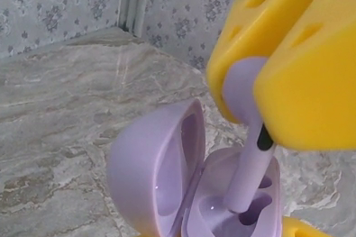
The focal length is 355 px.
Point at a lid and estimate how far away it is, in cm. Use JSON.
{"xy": [155, 173], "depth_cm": 6.3}
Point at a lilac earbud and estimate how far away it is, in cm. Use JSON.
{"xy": [245, 164], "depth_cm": 7.3}
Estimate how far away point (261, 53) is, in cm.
8.1
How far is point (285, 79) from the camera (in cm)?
6.0
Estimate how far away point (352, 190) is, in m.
0.530
